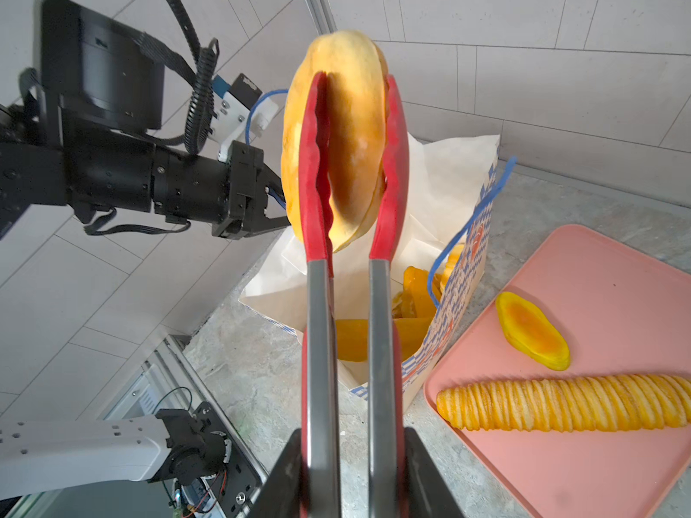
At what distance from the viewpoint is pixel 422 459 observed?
7.6cm

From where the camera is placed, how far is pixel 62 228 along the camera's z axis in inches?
20.05

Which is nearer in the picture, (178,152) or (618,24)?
(178,152)

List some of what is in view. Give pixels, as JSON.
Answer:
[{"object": "blue handle", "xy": [467, 226]}]

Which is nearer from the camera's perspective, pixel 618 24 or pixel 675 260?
pixel 618 24

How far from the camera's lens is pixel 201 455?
1.473 ft

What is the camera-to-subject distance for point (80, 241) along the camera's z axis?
53.3cm

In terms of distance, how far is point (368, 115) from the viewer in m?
0.12

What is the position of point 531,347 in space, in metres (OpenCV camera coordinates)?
(0.261, 0.116, 0.393)

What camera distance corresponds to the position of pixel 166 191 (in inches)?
10.37

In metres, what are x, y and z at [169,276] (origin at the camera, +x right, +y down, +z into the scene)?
(-0.390, 0.038, 0.661)

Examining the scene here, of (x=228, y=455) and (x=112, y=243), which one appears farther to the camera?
(x=112, y=243)

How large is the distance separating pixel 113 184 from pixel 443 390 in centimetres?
46.4

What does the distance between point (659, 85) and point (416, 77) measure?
1.270 feet

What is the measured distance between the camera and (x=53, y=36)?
0.652 feet

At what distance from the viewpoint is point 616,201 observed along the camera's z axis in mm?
484

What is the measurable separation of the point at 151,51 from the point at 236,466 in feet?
1.81

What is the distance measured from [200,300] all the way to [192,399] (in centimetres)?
22.5
